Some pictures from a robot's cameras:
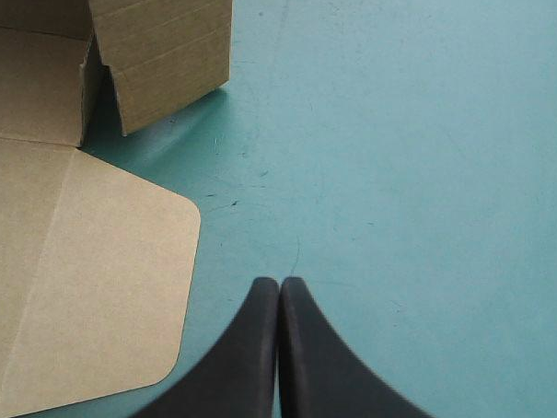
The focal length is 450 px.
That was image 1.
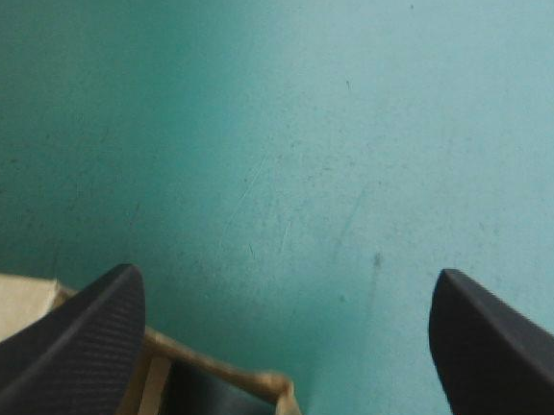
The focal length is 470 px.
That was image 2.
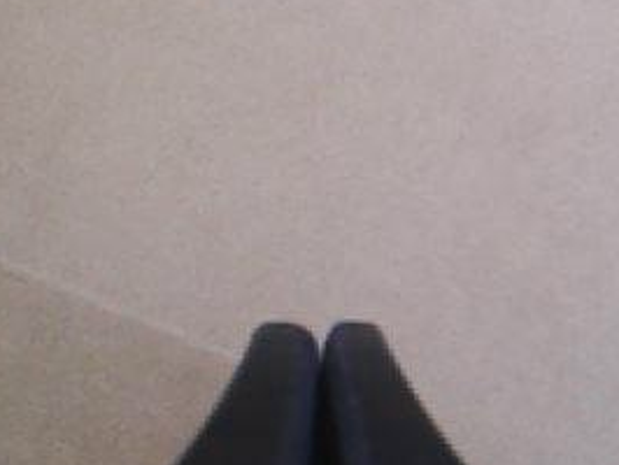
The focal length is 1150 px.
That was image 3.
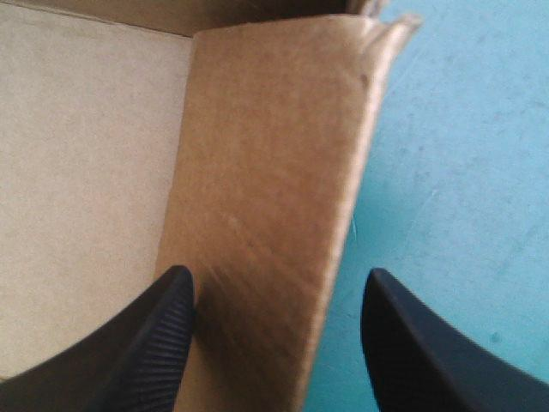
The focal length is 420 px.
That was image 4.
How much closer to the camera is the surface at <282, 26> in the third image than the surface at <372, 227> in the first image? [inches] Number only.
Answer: 1.7
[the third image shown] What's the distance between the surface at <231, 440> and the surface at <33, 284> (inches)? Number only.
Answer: 7.7
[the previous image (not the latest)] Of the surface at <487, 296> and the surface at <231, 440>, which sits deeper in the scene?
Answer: surface at <487, 296>
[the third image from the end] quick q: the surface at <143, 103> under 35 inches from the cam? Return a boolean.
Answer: true
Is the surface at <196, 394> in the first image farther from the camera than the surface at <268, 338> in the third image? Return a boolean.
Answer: false
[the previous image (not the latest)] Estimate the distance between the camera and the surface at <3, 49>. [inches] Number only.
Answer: 11.5
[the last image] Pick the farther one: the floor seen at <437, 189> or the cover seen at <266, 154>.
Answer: floor
